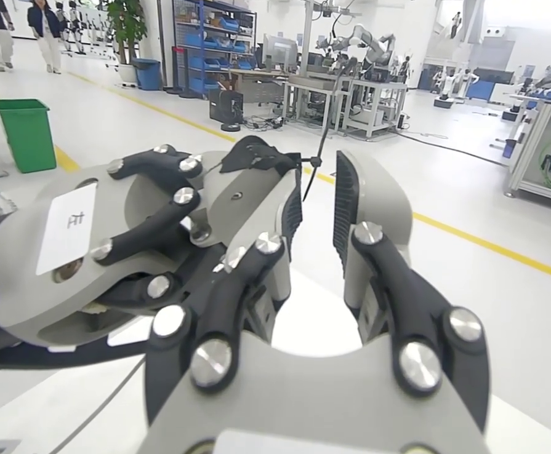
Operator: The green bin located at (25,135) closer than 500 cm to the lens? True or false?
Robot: true
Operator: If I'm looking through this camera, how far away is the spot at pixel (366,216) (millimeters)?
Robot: 95 mm
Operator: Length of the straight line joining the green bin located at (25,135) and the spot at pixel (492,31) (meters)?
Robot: 7.509 m
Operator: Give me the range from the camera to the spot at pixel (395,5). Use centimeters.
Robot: 464.7 cm
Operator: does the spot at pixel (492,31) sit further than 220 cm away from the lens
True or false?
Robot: true
